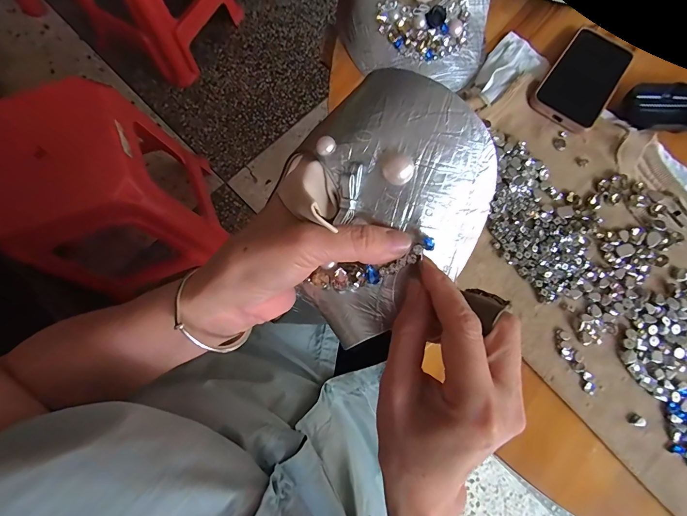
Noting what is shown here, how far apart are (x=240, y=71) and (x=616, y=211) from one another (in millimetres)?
1260

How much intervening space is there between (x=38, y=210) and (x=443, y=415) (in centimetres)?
78.6

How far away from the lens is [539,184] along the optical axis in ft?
1.18

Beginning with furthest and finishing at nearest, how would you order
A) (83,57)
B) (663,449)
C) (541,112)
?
(83,57) > (541,112) > (663,449)

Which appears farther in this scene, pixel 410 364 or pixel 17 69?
pixel 17 69

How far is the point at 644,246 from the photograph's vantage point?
34.3 centimetres

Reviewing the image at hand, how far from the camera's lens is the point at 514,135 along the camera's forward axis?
0.37 meters

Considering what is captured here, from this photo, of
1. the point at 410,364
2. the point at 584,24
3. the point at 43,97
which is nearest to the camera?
the point at 410,364

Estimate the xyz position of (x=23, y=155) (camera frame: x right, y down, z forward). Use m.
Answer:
(-0.599, -0.192, 0.636)

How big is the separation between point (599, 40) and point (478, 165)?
393 mm

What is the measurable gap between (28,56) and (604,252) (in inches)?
74.39

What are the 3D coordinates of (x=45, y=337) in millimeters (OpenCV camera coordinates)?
(-225, 60, 256)

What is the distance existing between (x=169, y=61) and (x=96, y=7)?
0.39 m

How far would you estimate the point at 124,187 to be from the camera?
61.5 centimetres

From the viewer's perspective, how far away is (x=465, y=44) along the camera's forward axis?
1.241ft

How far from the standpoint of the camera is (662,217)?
350mm

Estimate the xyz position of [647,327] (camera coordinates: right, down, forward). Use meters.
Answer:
(0.293, 0.067, 0.327)

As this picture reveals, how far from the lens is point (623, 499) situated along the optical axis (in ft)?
0.99

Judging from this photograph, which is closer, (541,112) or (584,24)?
(541,112)

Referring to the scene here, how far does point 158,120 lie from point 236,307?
1.26 m

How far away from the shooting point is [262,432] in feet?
0.88

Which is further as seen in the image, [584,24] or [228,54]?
[228,54]

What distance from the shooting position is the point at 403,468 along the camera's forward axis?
0.577 ft
